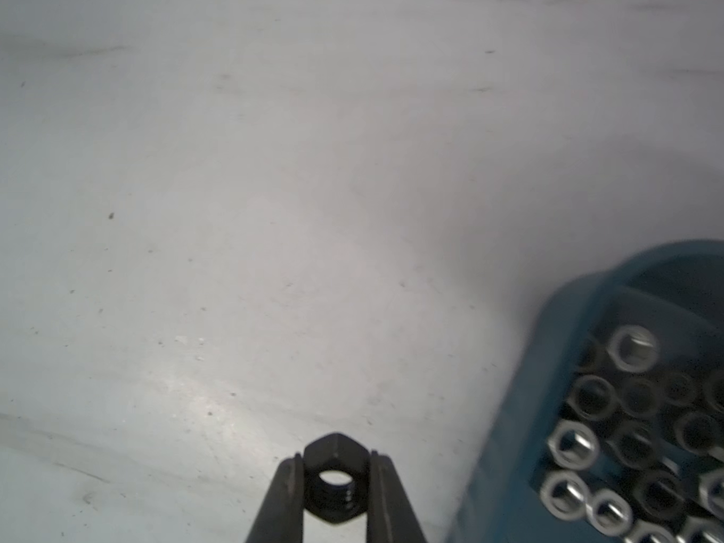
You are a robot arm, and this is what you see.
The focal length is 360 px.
- Given 50 cm, is the surface at column 360, row 42 nearer the camera than that?
- yes
- Given 50 cm, is the surface at column 193, row 529 nearer the camera than that?
- yes
- Given 40 cm, is the surface at column 648, row 229 nearer the camera than that?
- yes
- Given 14 cm, is the surface at column 578, row 168 nearer the camera than that?
- no
- Given 10 cm, is the surface at column 290, row 303 nearer the camera than that?
- no
- Given 9 cm, is the surface at column 298, row 289 nearer the camera than that?
- no
- how far away is the surface at column 20, row 245 from the camera in this shot
- 22.4 cm
